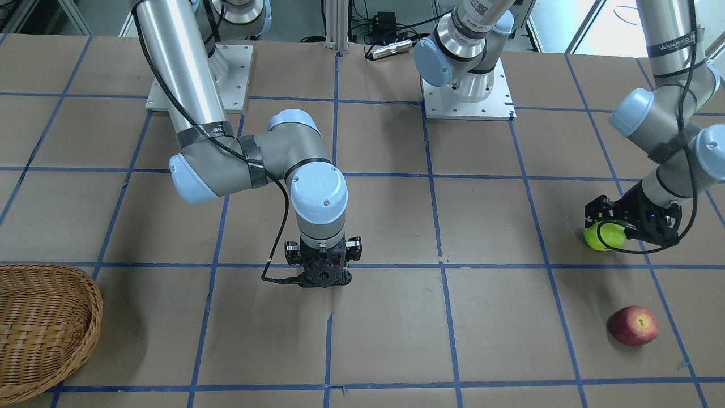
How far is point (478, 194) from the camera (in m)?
0.959
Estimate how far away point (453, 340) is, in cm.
78.8
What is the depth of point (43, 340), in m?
0.734
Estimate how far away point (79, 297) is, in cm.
77.2
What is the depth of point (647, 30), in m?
0.679
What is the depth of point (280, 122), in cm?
59.3
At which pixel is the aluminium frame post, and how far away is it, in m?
(337, 12), 1.089 m
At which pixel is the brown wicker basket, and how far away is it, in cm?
(51, 314), 75.8 cm
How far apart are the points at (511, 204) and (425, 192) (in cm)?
20.9
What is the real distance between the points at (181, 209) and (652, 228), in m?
0.947
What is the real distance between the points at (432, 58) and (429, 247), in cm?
42.4
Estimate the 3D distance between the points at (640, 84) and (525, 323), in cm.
86.8
